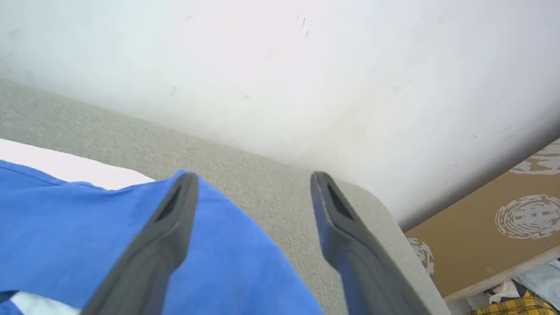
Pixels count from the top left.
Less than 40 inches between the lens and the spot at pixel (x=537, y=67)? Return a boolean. True
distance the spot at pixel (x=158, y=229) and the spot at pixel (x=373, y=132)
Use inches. Approx. 25.7 inches.
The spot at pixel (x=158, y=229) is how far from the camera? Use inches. Approx. 3.0 inches.
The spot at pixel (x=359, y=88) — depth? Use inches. Approx. 22.6 inches.
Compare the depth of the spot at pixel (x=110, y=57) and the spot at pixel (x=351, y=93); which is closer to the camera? The spot at pixel (x=110, y=57).
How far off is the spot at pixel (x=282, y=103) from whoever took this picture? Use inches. Approx. 22.2 inches.
